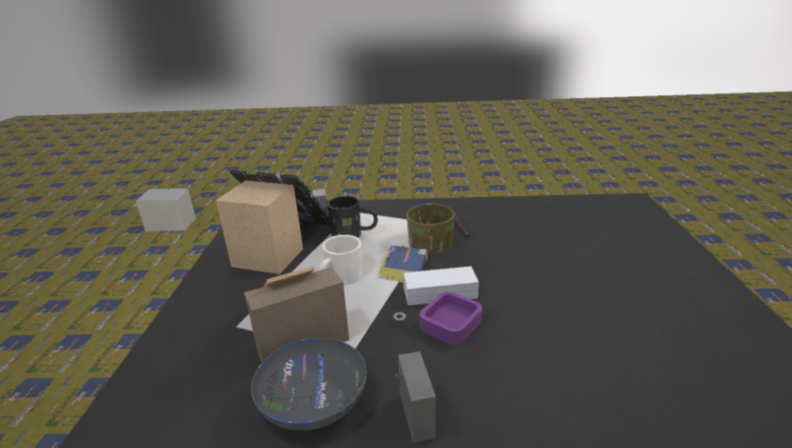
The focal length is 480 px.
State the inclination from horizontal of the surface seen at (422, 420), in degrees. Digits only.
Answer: 90
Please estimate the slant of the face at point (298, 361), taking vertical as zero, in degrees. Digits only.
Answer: 48
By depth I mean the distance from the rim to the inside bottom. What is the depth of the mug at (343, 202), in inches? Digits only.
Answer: 3
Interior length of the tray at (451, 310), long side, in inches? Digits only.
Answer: 3
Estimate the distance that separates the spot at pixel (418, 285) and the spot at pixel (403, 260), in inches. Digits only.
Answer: 5
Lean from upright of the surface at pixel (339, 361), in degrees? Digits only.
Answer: 48
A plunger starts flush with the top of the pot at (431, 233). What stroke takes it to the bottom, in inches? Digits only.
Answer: 3
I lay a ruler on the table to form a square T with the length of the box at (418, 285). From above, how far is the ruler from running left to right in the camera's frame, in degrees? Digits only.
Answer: 85
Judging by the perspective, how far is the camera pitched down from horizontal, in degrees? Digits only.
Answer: 28
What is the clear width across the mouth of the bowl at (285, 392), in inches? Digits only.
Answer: 6
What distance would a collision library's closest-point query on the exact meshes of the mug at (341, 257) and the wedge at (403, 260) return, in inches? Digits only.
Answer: 1
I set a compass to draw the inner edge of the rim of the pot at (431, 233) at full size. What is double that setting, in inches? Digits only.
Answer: 4
